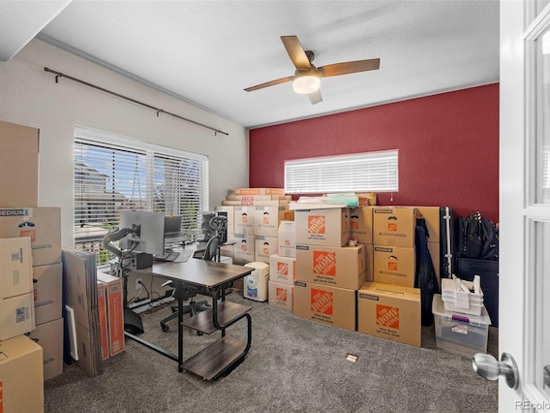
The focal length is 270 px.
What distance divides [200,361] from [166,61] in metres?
2.85

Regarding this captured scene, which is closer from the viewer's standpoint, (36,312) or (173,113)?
(36,312)

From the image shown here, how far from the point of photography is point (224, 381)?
1.92m

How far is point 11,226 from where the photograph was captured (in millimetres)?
1773

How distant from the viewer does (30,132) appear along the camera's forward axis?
1.87 metres

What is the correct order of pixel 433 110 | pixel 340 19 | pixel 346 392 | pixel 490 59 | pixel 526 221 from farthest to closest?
1. pixel 433 110
2. pixel 490 59
3. pixel 340 19
4. pixel 346 392
5. pixel 526 221

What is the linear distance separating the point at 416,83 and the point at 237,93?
224cm

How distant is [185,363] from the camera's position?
2.04 m

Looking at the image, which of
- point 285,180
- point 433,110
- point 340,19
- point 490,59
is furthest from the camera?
point 285,180

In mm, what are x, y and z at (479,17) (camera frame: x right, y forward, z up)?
(1620, 2178, 1494)

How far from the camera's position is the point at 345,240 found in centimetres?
303

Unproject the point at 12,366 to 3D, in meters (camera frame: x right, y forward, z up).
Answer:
(-1.47, 1.46, -0.89)

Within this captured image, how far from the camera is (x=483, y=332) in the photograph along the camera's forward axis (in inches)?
91.8

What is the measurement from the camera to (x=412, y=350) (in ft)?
7.90

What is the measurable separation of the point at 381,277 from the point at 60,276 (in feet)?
9.89

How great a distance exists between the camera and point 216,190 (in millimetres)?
4414

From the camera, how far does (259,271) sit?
140 inches

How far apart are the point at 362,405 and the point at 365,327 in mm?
1028

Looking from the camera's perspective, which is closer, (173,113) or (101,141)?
(101,141)

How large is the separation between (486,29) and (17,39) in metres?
3.67

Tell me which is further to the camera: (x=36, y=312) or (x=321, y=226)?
(x=321, y=226)

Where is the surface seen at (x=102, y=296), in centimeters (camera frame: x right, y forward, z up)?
(-139, 211, -72)

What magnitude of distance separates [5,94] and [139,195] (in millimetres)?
1520
